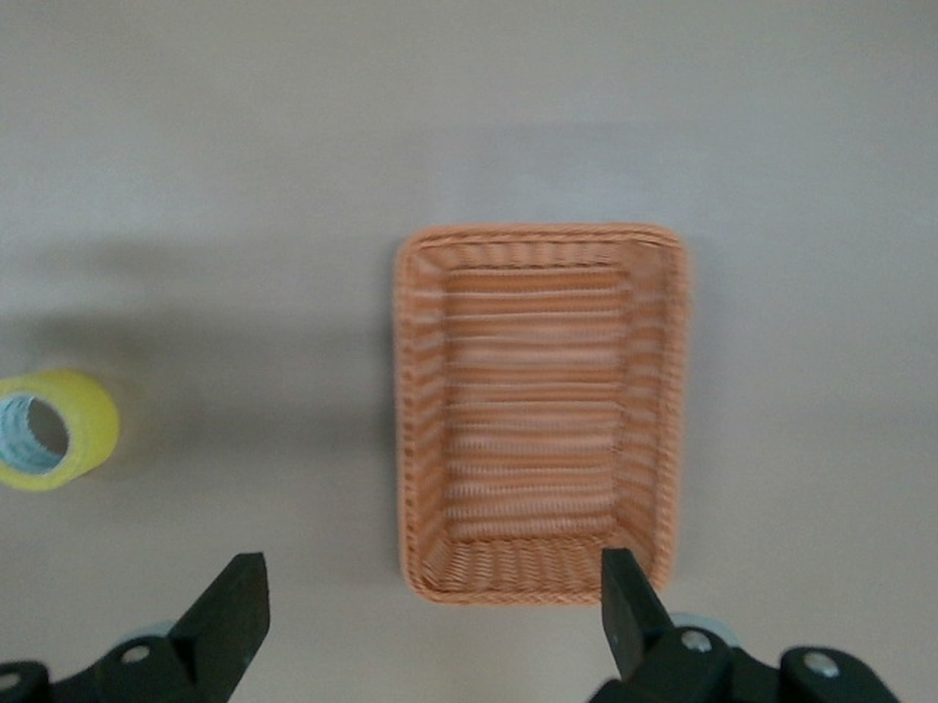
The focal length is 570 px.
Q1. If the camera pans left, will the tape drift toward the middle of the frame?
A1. yes

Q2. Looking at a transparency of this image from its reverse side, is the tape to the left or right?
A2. right

